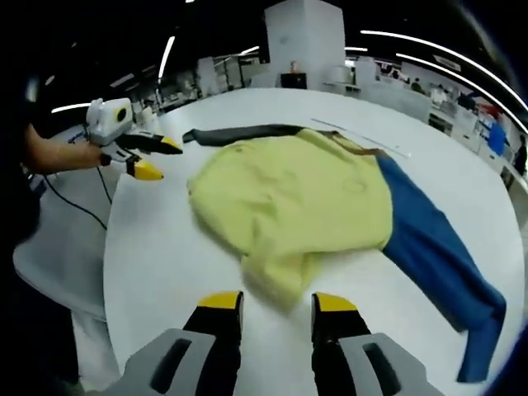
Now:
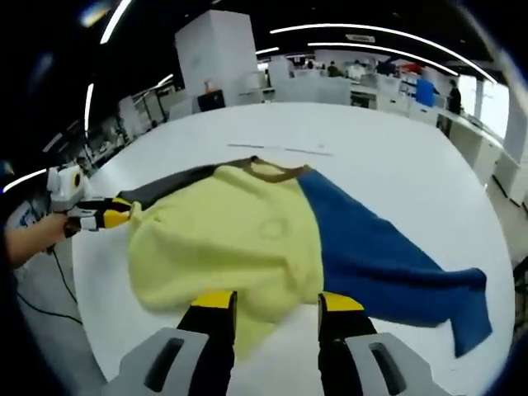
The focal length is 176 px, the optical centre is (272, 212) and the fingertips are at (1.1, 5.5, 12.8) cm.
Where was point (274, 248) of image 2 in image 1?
[354, 200]
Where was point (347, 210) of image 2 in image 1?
[415, 196]
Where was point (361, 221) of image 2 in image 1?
[426, 208]
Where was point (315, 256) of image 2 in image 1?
[387, 215]
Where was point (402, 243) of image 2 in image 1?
[452, 233]
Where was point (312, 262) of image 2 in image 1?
[384, 219]
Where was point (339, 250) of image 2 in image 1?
[406, 218]
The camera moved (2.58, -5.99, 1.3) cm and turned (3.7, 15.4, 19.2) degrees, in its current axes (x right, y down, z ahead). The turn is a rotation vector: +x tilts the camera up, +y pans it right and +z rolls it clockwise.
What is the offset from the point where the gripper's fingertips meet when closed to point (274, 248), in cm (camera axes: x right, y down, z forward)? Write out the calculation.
In image 1: (354, 200)
Lens distortion: small
Corrected for the turn = (354, 200) rotated by (-3.7, -15.4, -19.2) degrees = (296, 195)
Parallax in y = 195 - 248 = -53 px
Pixels from centre = 195 - 212 = -17 px
Depth = (focal length × move down - pixels from centre × move ahead) / parallax = (176 × (-5.99) - (-17) × 1.3) / (-53) = (-1054.24 - (-22.1)) / (-53) = -1032.14 / (-53) = 19.5 cm
Right of the camera = (x - centre x) × depth / focal length = (274 - 272) × 19.5 / 176 = 0.2 cm
Down from the camera = (y - centre y) × depth / focal length = (248 - 212) × 19.5 / 176 = 4.0 cm
Offset = (right, down, depth) - fingertips = (0.2, 4.0, 19.5) - (1.1, 5.5, 12.8) = (-0.9, -1.5, 6.7) cm
Between the fingers? no
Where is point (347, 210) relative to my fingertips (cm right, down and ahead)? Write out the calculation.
In image 1: (415, 196)
Lens distortion: too large to triangulate
Depth ≈ 21.4 cm
Right of the camera ≈ 9.7 cm
Down from the camera ≈ -0.3 cm
Offset = (right, down, depth) - fingertips = (9.7, -0.3, 21.4) - (1.1, 5.5, 12.8) = (8.6, -5.8, 8.6) cm
Between the fingers? no
